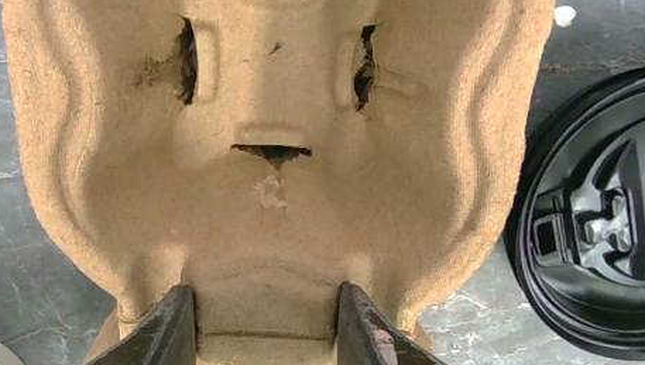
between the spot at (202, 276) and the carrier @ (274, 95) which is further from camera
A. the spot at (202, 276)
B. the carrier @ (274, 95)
B
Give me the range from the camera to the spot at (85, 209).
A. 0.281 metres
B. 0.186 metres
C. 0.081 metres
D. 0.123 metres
D
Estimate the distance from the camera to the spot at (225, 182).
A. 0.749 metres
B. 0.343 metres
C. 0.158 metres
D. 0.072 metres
C
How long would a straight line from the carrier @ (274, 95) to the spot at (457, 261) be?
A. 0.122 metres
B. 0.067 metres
B
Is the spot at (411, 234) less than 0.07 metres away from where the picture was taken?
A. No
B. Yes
A
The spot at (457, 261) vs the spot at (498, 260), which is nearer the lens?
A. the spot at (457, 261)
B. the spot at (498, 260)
A
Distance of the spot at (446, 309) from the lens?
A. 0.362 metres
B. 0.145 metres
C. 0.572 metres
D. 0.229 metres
D
